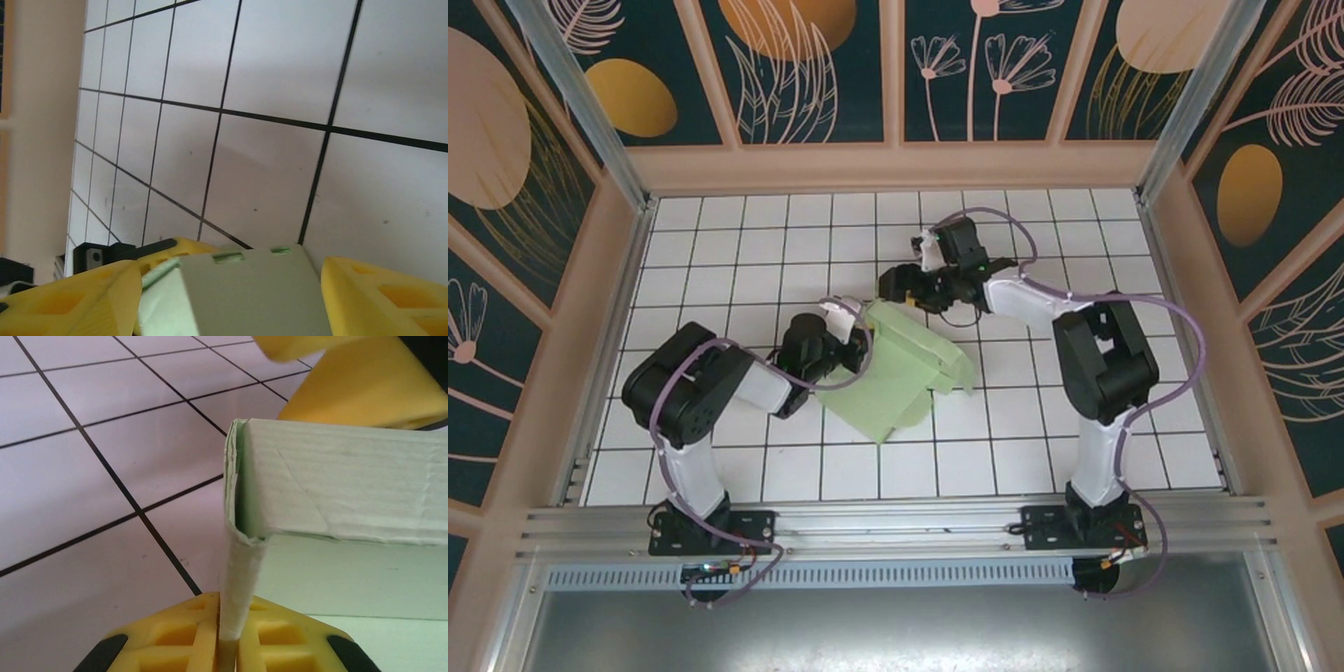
In the eye-in-hand camera, how far vertically is the box at pixel x=336, y=490 from the gripper's approach line? In centimeters, please. Answer: up by 5.0 centimetres
Operator question: is the box at pixel x=336, y=490 to the gripper's left in this view? Reply YES or NO. Answer: NO
